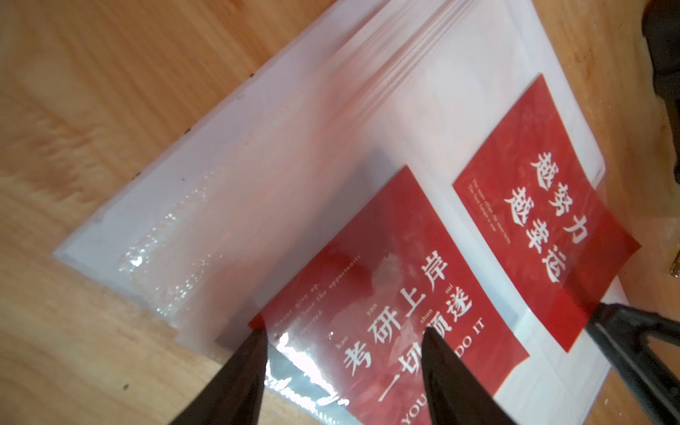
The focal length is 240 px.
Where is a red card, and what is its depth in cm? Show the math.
Location: (390, 281)
Endpoints: (334, 395), (465, 263)
Size in the image = sqrt((465 - 334)^2 + (395 - 263)^2) = 186 px
Actual size ≈ 9.5 cm
Distance from the camera = focal length * actual size / size in the image = 240 * 9.5 / 186 = 12.3 cm
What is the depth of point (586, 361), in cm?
22.1
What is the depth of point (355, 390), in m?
0.119
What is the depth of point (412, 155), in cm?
12.5
